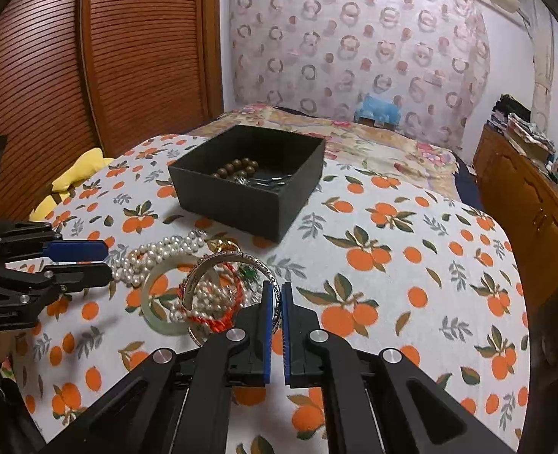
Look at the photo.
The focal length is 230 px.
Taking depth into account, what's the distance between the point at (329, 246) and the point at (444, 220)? 16.5 cm.
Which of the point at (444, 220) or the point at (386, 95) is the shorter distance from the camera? The point at (444, 220).
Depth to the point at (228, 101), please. 213.7 cm.
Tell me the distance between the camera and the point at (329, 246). 21.3 cm.
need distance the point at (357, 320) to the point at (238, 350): 11.7 cm.
